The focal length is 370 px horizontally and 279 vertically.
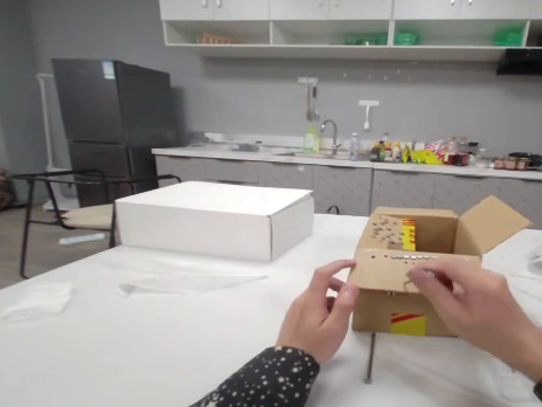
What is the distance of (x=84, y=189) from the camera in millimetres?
3323

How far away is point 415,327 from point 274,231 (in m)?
0.374

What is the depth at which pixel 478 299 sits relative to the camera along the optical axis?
26.6cm

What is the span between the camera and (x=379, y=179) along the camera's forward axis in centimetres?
230.8

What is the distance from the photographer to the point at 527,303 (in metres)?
0.513

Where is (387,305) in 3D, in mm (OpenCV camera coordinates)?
(149, 177, 459)

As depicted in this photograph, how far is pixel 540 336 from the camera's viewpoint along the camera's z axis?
0.261m

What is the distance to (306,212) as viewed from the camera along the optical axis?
0.894 metres

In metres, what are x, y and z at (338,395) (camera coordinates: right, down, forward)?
(0.068, 0.261, 0.373)

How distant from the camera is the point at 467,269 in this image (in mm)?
273

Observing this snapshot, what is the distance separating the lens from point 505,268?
0.637 meters

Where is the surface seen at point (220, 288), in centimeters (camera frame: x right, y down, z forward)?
(-7.5, 18.4, 65.1)

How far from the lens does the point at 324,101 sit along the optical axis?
112.59 inches
